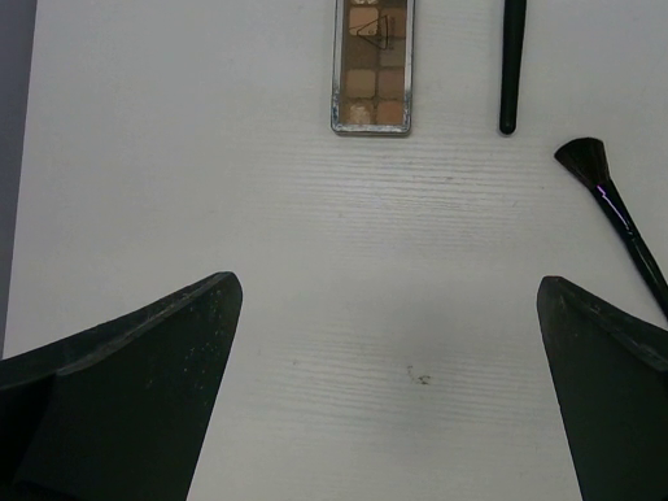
Which side of the gripper, from the camera's view, would an incorrect description put the black wide-headed brush seen at 515,30 on, right or left? -> Left
When the smaller black brush seen at 629,238 is dragged toward the photo's centre, which side of it trails, left or right? -> Right
A tool is carried from the smaller black brush seen at 629,238 straight over to the black wide-headed brush seen at 515,30. Does it head right or left in the picture? -> Left
